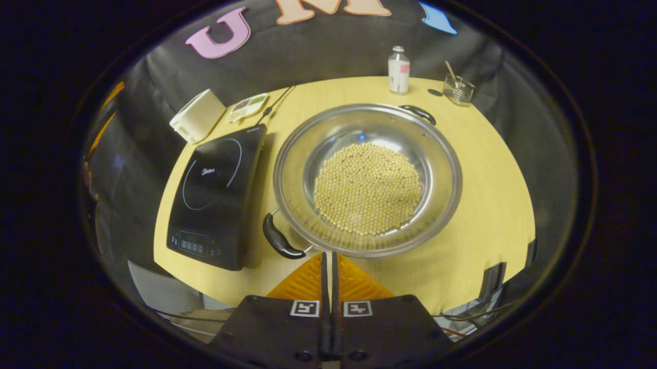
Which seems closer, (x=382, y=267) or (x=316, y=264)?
(x=316, y=264)

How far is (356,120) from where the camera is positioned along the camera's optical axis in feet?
0.905

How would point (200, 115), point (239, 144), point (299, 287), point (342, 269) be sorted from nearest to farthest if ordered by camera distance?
point (299, 287)
point (342, 269)
point (239, 144)
point (200, 115)

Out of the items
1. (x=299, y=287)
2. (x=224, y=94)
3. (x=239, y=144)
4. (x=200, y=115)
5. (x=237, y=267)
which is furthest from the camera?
(x=224, y=94)

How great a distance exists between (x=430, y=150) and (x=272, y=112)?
0.469 m

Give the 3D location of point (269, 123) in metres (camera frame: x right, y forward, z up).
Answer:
(-0.178, 0.431, 0.220)

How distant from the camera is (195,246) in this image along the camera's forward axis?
8.57 inches

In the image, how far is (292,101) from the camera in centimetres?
47.1

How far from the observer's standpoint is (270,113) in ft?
1.512

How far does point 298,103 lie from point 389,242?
49.9 centimetres

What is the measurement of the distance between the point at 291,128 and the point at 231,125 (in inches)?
10.93

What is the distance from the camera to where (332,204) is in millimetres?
261

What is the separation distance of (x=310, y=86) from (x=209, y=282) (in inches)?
29.70

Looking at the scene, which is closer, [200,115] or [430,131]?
[430,131]

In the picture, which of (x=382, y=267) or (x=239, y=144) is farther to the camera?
(x=239, y=144)

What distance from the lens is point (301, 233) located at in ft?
0.644

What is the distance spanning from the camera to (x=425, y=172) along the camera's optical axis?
0.239 metres

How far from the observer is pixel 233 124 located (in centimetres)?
47.5

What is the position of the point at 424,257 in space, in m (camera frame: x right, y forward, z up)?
(0.146, 0.203, -0.120)

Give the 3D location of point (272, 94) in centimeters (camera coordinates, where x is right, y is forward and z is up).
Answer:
(-22.8, 53.0, 42.9)

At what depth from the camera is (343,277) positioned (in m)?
0.103

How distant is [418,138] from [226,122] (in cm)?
63.2
